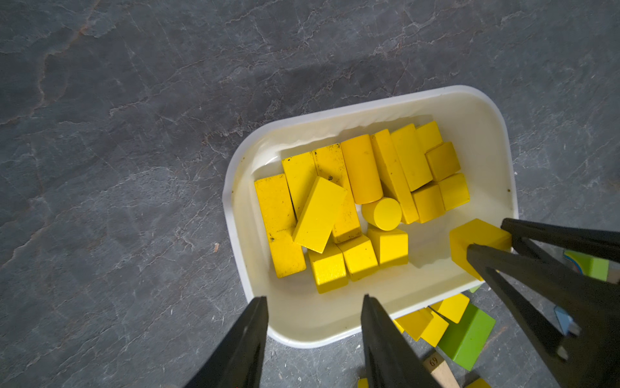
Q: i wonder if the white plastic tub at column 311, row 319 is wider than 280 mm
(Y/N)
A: N
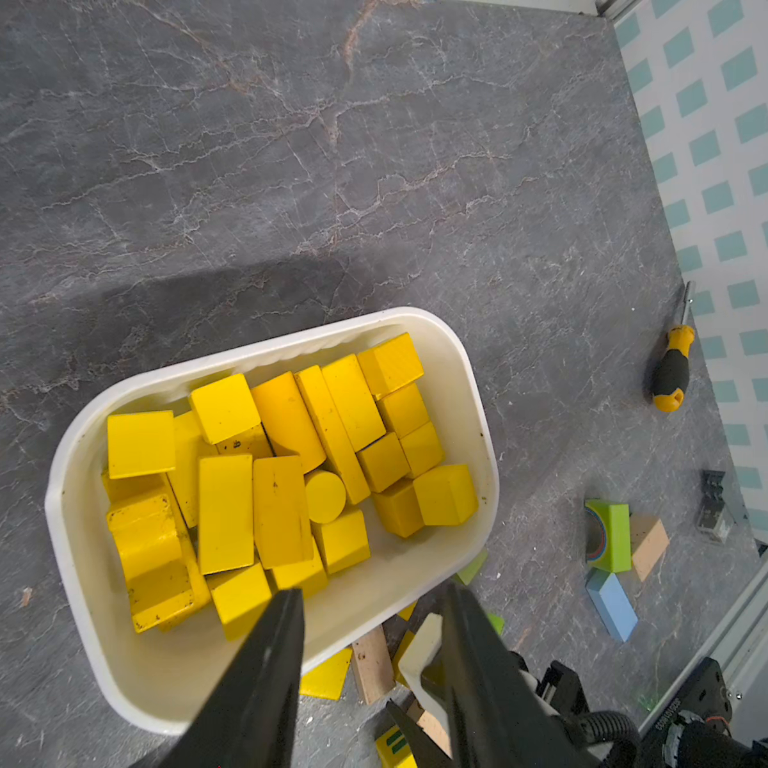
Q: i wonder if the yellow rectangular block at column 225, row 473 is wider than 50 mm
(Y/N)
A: N
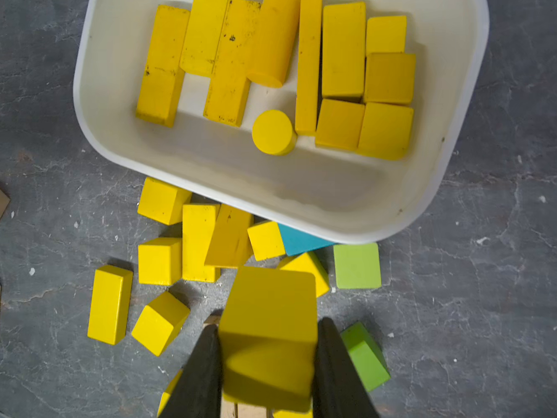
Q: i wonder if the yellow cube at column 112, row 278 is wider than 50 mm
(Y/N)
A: N
